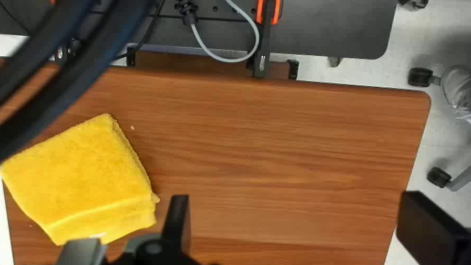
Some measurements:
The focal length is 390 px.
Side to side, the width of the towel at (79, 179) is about 0.18 m.
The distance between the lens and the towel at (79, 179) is 0.52 m.
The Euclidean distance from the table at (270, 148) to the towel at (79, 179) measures 0.27 m.
